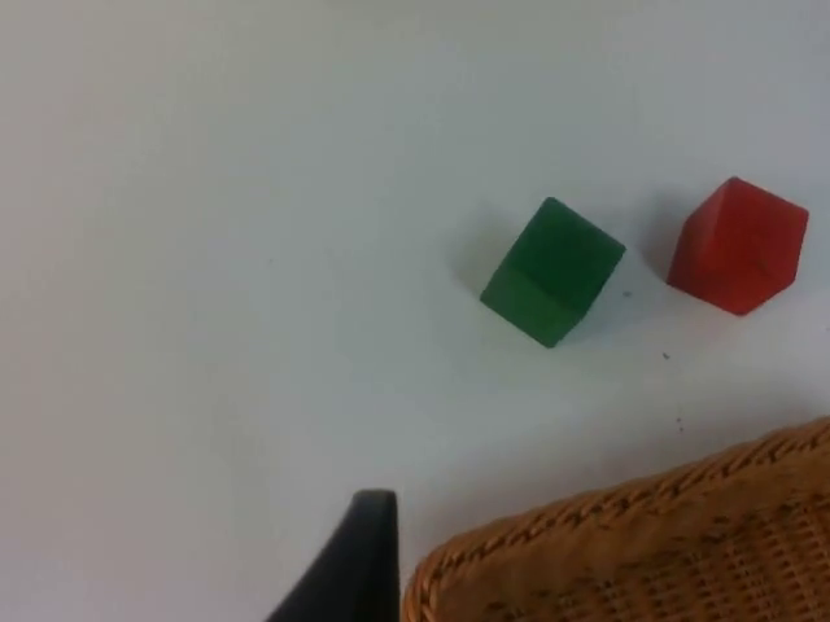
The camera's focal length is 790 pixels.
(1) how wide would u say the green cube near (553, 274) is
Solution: 47 mm
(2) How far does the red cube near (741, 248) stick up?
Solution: 50 mm
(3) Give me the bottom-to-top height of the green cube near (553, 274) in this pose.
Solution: 50 mm
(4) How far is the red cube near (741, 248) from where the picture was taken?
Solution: 421 mm
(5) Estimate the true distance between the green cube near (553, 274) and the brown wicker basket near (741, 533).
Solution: 160 mm
